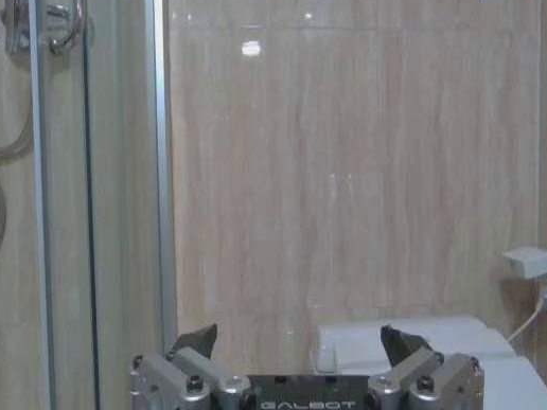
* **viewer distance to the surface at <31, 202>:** 0.951 metres
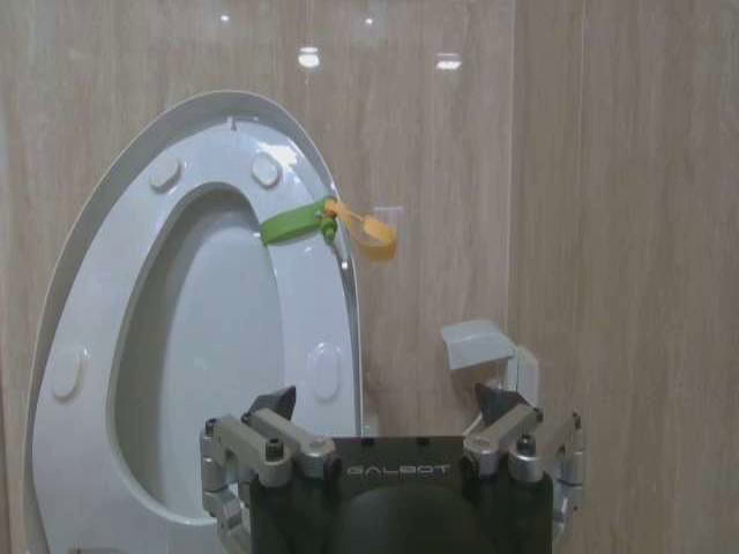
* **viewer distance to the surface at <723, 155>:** 0.309 metres
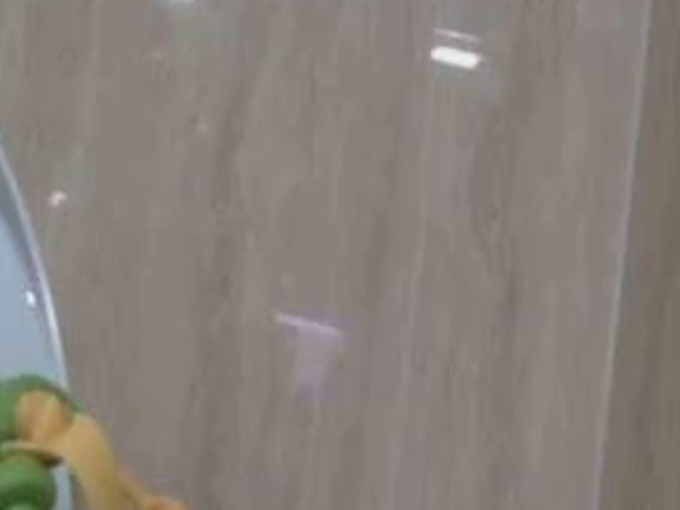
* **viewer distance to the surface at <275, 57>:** 0.572 metres
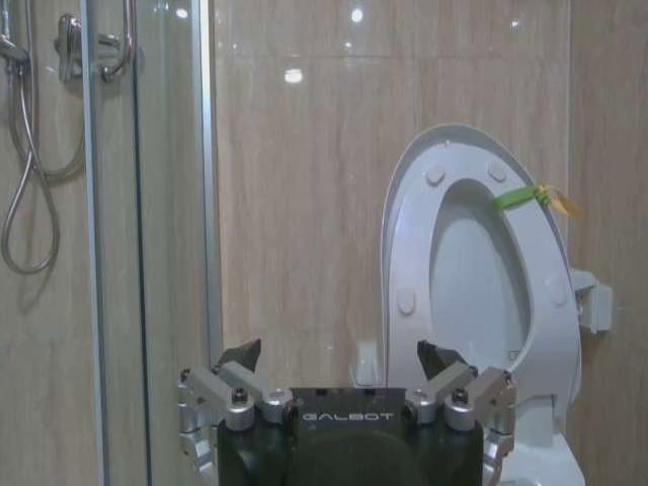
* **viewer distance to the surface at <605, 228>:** 0.885 metres
